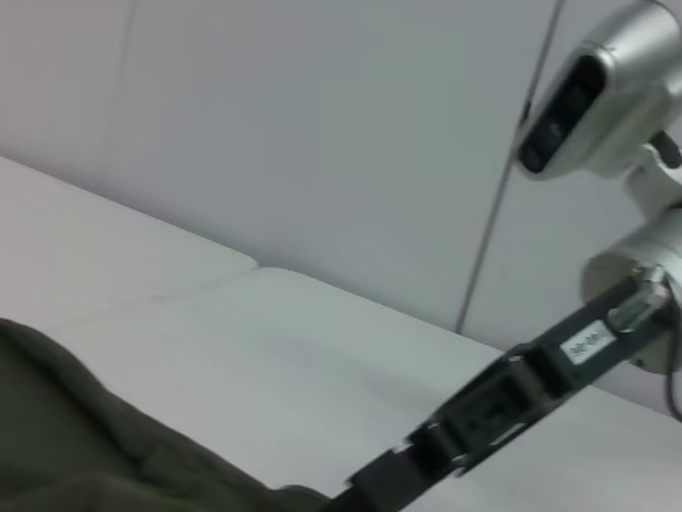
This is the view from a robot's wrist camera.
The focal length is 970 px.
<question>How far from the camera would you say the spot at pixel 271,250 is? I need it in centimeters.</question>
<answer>89.0 centimeters</answer>
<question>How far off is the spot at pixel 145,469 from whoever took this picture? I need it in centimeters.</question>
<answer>46.1 centimeters</answer>
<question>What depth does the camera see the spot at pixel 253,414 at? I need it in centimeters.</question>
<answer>56.5 centimeters</answer>
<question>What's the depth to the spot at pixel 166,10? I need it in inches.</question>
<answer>35.3 inches</answer>
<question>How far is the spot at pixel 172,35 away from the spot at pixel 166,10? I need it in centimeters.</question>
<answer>2.4 centimeters</answer>
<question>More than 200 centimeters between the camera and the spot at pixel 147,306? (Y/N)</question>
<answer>N</answer>
